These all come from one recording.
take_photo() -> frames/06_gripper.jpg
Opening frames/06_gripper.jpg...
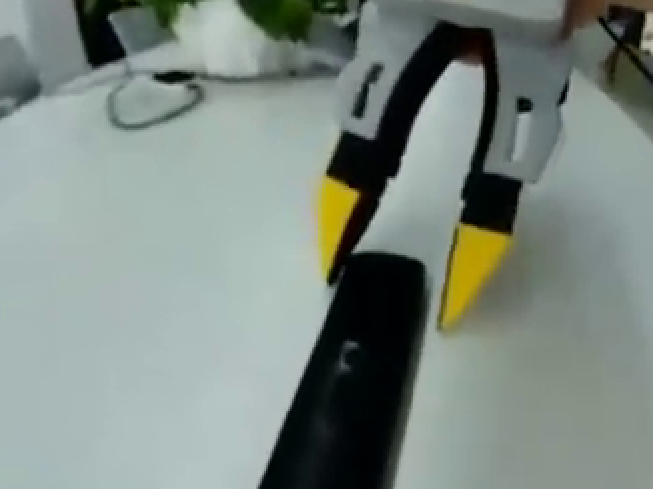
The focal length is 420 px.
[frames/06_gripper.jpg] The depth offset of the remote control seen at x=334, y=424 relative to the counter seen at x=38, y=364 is -42 millimeters.
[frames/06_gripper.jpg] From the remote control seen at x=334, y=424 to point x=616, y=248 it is 220 millimeters.
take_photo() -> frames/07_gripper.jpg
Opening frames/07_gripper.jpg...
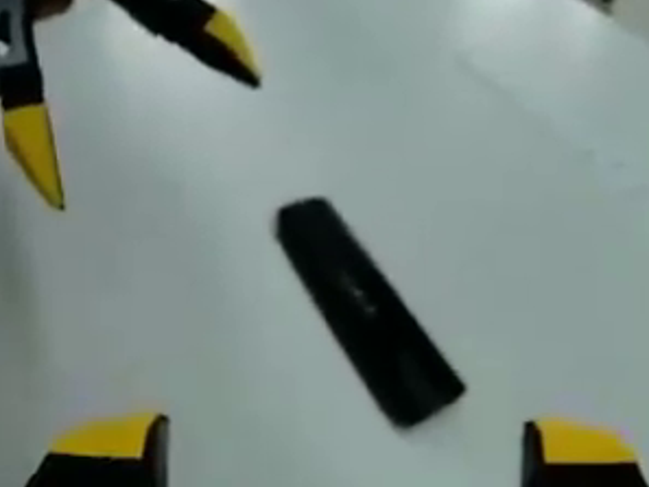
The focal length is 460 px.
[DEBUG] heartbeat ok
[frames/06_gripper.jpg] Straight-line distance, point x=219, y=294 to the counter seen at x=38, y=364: 103 millimeters.
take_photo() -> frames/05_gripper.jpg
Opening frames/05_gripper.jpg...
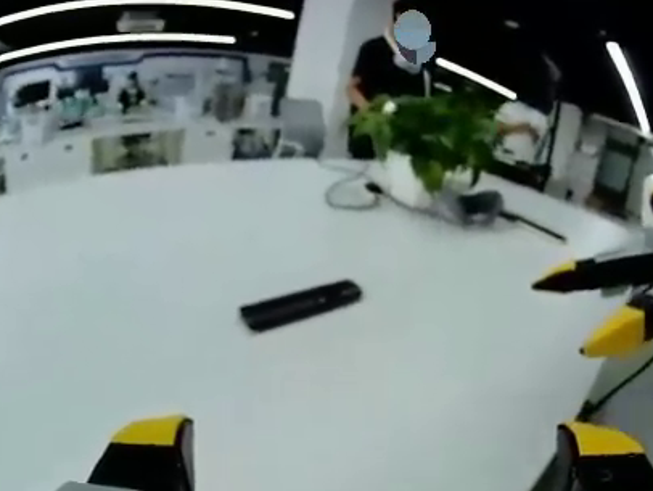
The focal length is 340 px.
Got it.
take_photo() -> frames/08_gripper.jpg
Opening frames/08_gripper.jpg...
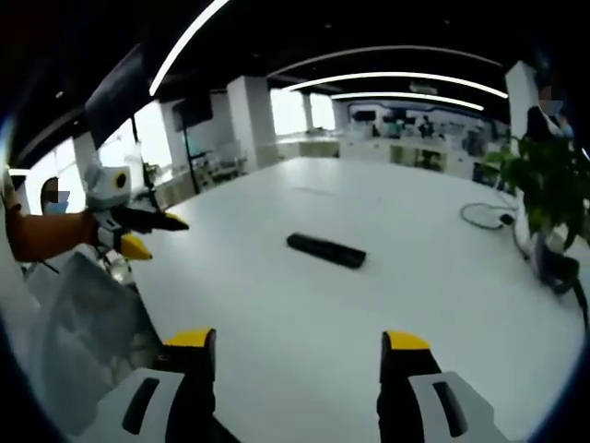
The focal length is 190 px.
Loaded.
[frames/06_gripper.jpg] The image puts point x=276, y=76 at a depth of 561 millimeters.
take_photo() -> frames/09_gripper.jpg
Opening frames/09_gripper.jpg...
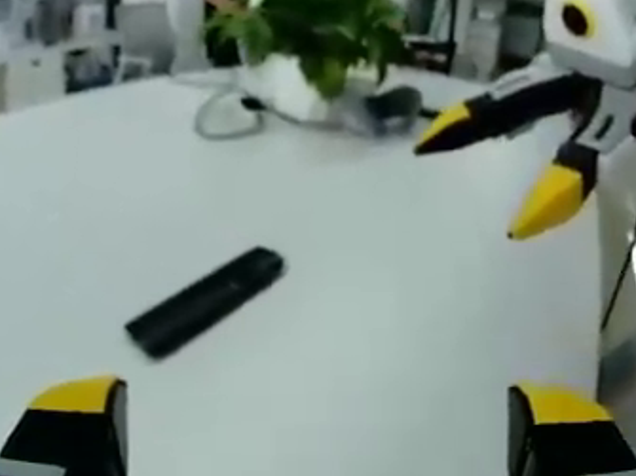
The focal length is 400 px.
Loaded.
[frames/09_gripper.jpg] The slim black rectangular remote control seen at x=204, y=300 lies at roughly 304 millimeters from the camera.
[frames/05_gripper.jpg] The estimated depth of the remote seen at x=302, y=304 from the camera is 381 millimeters.
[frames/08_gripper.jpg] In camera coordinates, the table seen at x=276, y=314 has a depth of 241 millimeters.
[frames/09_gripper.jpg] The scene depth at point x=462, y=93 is 1170 millimeters.
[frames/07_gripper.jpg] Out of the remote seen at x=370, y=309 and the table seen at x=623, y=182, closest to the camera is the remote.
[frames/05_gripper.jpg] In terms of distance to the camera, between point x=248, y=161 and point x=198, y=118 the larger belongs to point x=198, y=118.
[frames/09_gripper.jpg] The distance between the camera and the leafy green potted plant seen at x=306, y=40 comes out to 619 millimeters.
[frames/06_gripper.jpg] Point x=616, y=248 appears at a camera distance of 231 millimeters.
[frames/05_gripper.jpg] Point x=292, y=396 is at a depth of 271 millimeters.
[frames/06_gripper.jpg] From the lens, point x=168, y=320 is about 194 millimeters away.
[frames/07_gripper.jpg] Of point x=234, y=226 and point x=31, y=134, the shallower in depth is point x=31, y=134.
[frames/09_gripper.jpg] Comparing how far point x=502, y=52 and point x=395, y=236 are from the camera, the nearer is point x=395, y=236.
